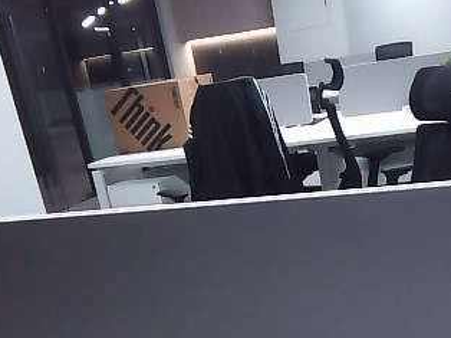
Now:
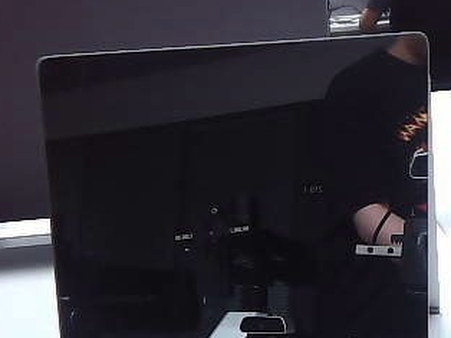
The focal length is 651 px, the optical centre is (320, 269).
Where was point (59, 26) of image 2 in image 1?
[393, 296]
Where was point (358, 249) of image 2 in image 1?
out of view
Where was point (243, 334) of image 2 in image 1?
out of view
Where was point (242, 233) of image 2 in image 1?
out of view
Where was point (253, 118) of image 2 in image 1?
out of view
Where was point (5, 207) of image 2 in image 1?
out of view
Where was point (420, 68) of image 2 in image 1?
out of view
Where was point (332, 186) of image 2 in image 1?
out of view
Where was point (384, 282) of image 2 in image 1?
out of view
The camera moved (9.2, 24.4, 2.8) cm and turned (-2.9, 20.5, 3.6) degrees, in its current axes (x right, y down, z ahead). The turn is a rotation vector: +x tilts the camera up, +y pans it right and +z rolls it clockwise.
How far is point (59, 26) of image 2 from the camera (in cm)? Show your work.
Same point in image 1: (393, 296)
Lens distortion: small
Without the rotation = (393, 296) rotated by (2.9, -20.5, -3.6) degrees = (157, 266)
Parallax in y = 266 - 26 = 240 px
Pixels from centre = 266 - 269 = -3 px
Depth = (focal length · move down - pixels from centre · move ahead) / parallax = (651 · 24.4 - (-3) · 2.8) / 240 = (15884.4 - (-8.4)) / 240 = 15892.8 / 240 = 66.2 cm
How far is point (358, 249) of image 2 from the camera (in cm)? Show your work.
Same point in image 1: out of view, so can't triangulate
Depth ≈ 30.6 cm
